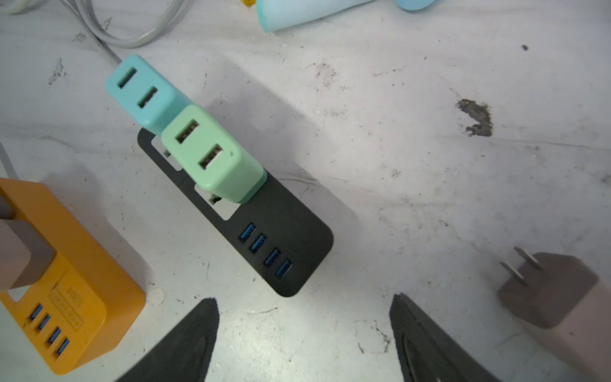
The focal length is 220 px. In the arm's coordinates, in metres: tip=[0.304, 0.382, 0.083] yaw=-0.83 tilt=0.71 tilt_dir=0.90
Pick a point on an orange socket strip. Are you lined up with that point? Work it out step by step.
Orange socket strip: pixel (66, 281)
Going straight down, the gripper lands at: (311, 279)
Error right in the picture ≈ -0.164 m
Error up in the picture ≈ 0.003 m
Picture right, in the arm's axes = (cos(yaw), sin(yaw)) = (cos(-0.83), sin(-0.83)) = (0.675, -0.738)
Picture up, in the arm's axes = (-sin(yaw), cos(yaw)) = (0.738, 0.675)
Move = error right × picture right + error up × picture up = -0.164 × (0.675, -0.738) + 0.003 × (0.738, 0.675) = (-0.108, 0.123) m
Goal = tip + move = (0.304, 0.382) + (-0.108, 0.123) = (0.196, 0.505) m
Distance to move = √((-0.108)² + 0.123²) = 0.164 m
Lined up (within 0.02 m)? 0.164 ≥ 0.02, so no
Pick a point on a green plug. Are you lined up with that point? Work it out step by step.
Green plug: pixel (212, 155)
Going straight down, the gripper lands at: (311, 279)
Error right in the picture ≈ -0.039 m
Error up in the picture ≈ 0.064 m
Picture right, in the arm's axes = (cos(yaw), sin(yaw)) = (cos(-0.83), sin(-0.83)) = (0.675, -0.738)
Picture up, in the arm's axes = (-sin(yaw), cos(yaw)) = (0.738, 0.675)
Move = error right × picture right + error up × picture up = -0.039 × (0.675, -0.738) + 0.064 × (0.738, 0.675) = (0.021, 0.072) m
Goal = tip + move = (0.304, 0.382) + (0.021, 0.072) = (0.325, 0.454) m
Distance to move = √(0.021² + 0.072²) = 0.075 m
Lined up (within 0.02 m)? 0.075 ≥ 0.02, so no
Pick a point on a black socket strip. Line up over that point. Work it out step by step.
Black socket strip: pixel (298, 231)
Going straight down, the gripper lands at: (311, 279)
Error right in the picture ≈ -0.005 m
Error up in the picture ≈ 0.032 m
Picture right, in the arm's axes = (cos(yaw), sin(yaw)) = (cos(-0.83), sin(-0.83)) = (0.675, -0.738)
Picture up, in the arm's axes = (-sin(yaw), cos(yaw)) = (0.738, 0.675)
Move = error right × picture right + error up × picture up = -0.005 × (0.675, -0.738) + 0.032 × (0.738, 0.675) = (0.020, 0.025) m
Goal = tip + move = (0.304, 0.382) + (0.020, 0.025) = (0.324, 0.407) m
Distance to move = √(0.020² + 0.025²) = 0.032 m
Lined up to begin with (within 0.02 m)? 0.032 ≥ 0.02, so no
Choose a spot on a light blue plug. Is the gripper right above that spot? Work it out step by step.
Light blue plug: pixel (142, 89)
Going straight down, the gripper lands at: (311, 279)
Error right in the picture ≈ -0.080 m
Error up in the picture ≈ 0.099 m
Picture right, in the arm's axes = (cos(yaw), sin(yaw)) = (cos(-0.83), sin(-0.83)) = (0.675, -0.738)
Picture up, in the arm's axes = (-sin(yaw), cos(yaw)) = (0.738, 0.675)
Move = error right × picture right + error up × picture up = -0.080 × (0.675, -0.738) + 0.099 × (0.738, 0.675) = (0.019, 0.126) m
Goal = tip + move = (0.304, 0.382) + (0.019, 0.126) = (0.323, 0.508) m
Distance to move = √(0.019² + 0.126²) = 0.127 m
Lined up (within 0.02 m)? 0.127 ≥ 0.02, so no
